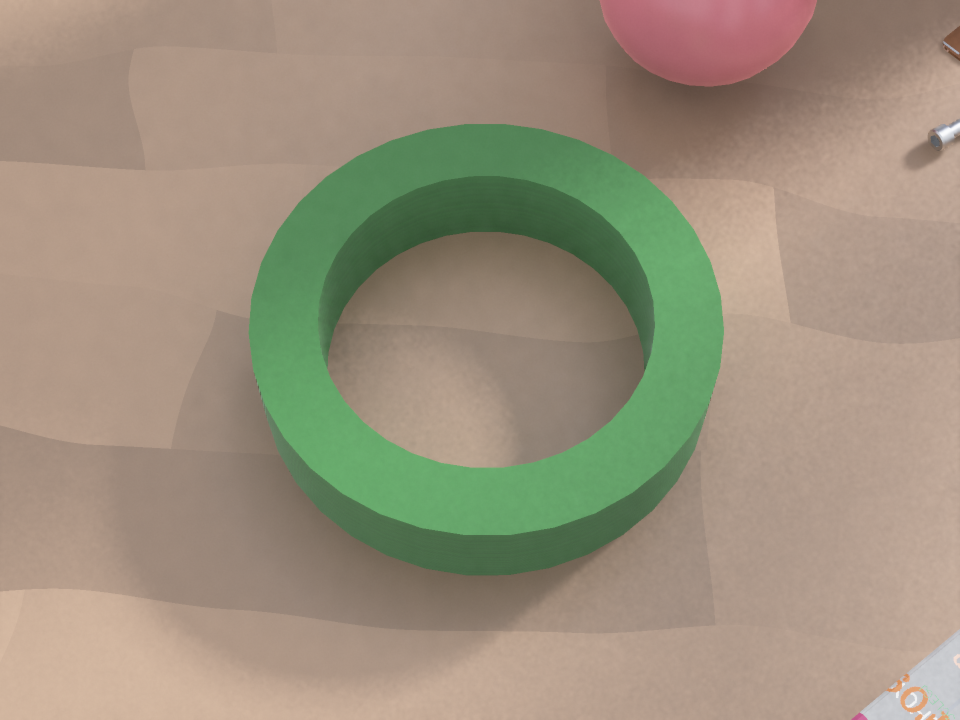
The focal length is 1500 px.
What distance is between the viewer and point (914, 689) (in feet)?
0.929

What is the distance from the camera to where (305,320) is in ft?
1.108

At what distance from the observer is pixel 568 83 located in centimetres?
40.0

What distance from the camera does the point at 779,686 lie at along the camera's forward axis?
323mm

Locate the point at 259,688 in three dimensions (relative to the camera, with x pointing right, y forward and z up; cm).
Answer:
(-4.7, 32.2, -7.0)

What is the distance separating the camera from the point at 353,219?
35.1 cm

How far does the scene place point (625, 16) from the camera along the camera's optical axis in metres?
0.370

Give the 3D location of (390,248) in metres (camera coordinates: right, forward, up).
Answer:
(-0.022, 0.370, 0.027)

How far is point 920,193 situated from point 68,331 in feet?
0.709

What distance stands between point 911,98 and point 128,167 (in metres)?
0.206

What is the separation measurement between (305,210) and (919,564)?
16.2 centimetres

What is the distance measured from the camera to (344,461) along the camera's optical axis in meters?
0.321

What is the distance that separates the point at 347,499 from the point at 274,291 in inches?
2.12

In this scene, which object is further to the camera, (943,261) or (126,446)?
(943,261)

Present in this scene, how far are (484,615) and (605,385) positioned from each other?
64 millimetres

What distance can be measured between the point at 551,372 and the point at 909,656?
0.338 feet

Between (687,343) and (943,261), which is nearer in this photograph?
(687,343)

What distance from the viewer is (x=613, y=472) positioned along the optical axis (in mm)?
320

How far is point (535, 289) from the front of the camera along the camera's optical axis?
0.370 meters

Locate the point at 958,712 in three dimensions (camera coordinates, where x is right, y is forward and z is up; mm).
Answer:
(90, 281, -66)
